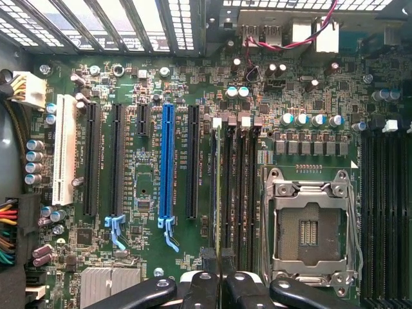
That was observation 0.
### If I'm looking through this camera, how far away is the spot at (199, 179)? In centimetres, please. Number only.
20.8

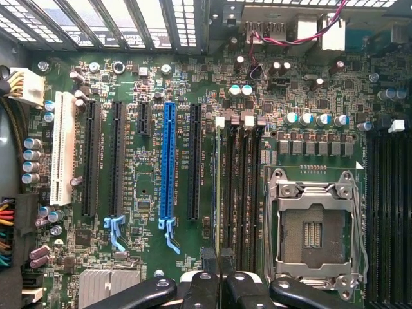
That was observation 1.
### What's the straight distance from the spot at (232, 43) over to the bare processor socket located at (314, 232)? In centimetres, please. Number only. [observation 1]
16.3

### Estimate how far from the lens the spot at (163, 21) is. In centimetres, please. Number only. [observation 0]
16.1

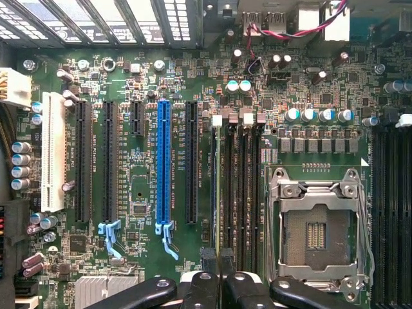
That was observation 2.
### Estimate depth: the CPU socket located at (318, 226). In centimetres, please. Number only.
19.3

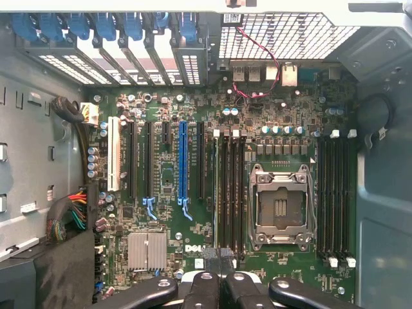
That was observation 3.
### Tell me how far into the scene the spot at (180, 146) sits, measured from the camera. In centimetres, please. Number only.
29.6

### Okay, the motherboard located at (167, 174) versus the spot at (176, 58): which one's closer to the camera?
spot at (176, 58)

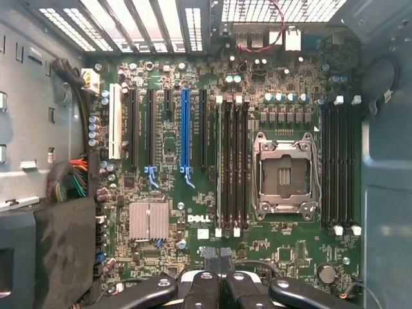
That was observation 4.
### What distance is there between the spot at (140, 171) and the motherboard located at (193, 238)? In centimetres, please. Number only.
10.1

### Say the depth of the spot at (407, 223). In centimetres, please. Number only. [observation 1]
20.3

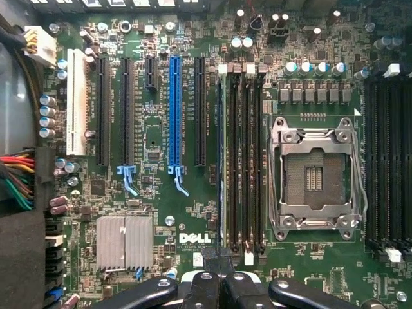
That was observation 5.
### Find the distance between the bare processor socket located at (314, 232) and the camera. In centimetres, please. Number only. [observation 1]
20.1

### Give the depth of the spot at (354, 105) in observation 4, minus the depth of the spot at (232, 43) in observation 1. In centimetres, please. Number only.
9.4

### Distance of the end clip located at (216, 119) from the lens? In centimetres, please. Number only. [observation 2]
17.4

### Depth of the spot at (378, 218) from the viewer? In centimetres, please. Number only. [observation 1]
20.3

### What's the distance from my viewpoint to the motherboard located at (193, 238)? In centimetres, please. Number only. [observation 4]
29.9

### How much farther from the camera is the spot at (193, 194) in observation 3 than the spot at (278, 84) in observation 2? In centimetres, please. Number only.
10.9

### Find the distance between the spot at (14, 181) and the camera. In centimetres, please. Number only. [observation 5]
17.7

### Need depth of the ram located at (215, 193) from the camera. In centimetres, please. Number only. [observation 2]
18.7

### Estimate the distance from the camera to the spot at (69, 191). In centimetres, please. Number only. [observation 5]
21.5

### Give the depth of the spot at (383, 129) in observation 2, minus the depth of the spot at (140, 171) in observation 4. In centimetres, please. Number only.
-11.2

